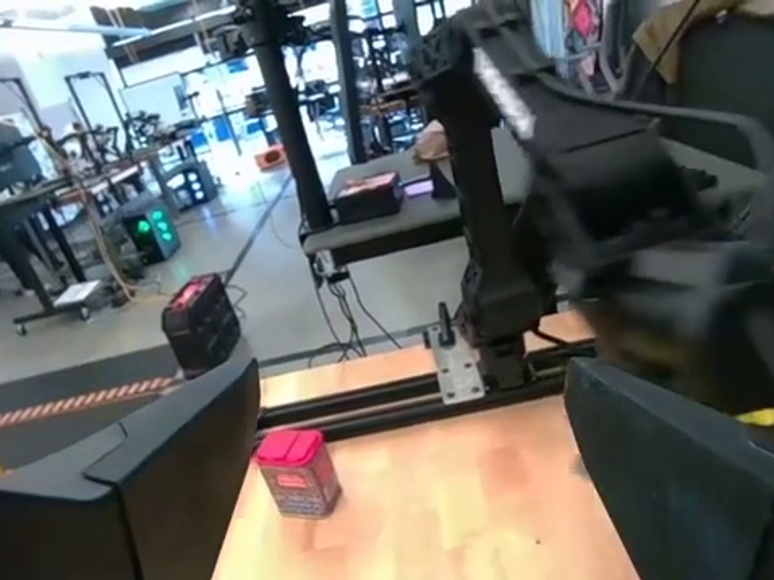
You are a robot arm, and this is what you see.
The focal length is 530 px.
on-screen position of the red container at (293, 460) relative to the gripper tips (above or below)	below
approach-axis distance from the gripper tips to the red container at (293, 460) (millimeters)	333
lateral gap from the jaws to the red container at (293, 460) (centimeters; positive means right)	-8.2
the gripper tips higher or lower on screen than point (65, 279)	lower
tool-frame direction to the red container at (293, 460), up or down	down
